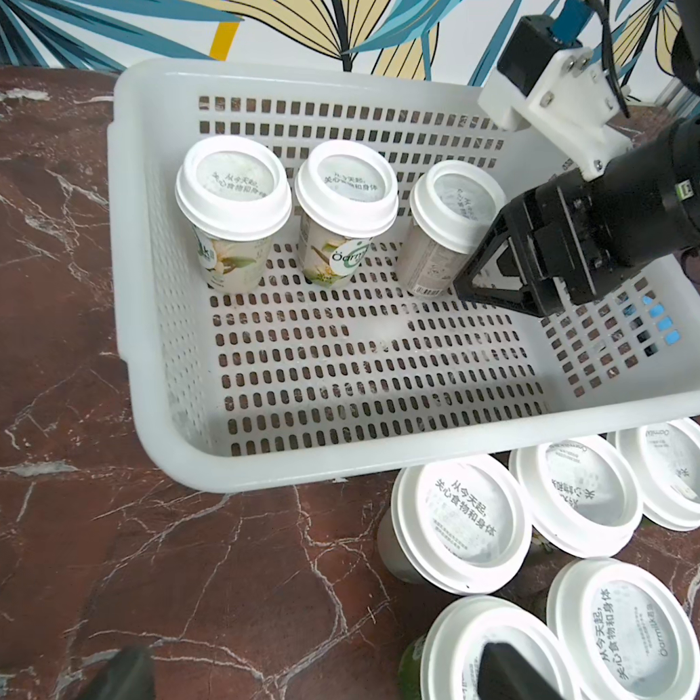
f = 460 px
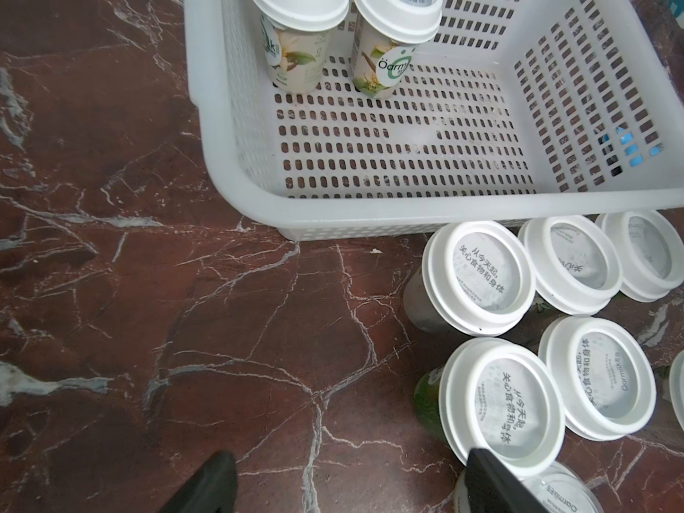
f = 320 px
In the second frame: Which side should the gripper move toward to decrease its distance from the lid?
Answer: right
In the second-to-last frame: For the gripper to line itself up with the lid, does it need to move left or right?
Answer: left
